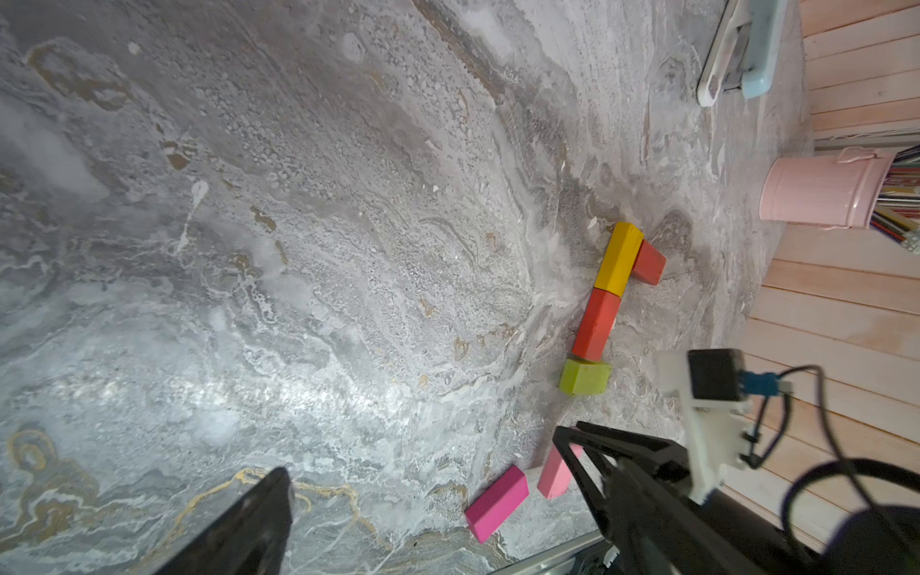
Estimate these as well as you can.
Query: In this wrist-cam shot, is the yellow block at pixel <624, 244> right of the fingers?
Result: Yep
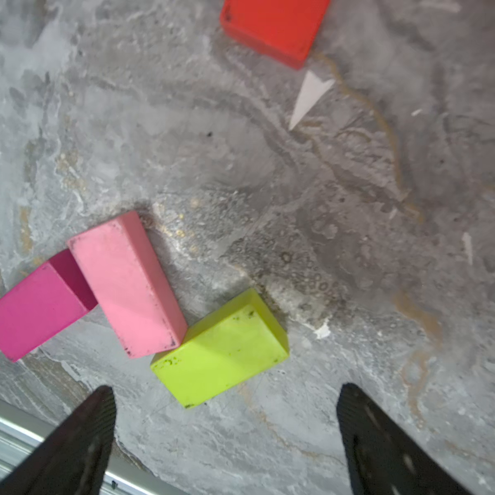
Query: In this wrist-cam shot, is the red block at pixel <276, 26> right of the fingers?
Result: Yep
